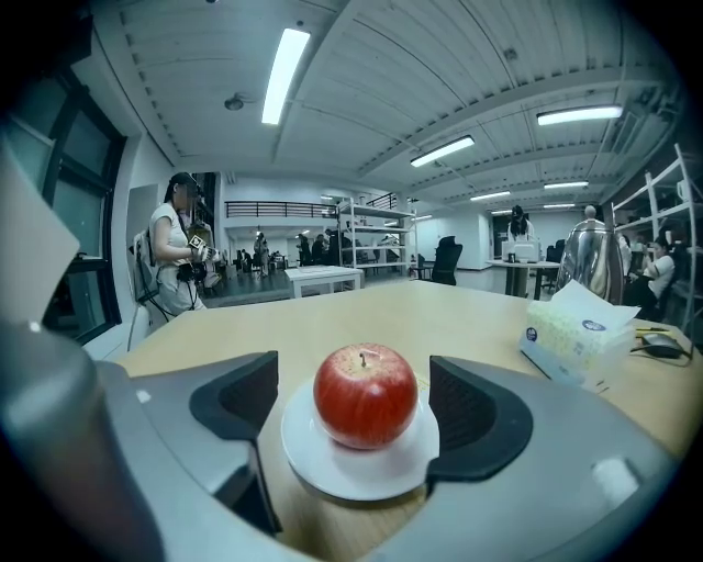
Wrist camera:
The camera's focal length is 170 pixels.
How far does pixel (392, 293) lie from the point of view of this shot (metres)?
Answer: 0.58 meters
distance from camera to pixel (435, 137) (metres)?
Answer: 1.95 meters
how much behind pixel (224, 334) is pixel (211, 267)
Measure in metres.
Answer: 2.51 meters
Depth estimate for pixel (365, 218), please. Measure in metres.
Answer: 3.38 meters
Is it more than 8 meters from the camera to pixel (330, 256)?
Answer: no
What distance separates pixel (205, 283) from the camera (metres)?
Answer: 2.55 meters
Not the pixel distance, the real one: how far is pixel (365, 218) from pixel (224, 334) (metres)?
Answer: 3.39 meters
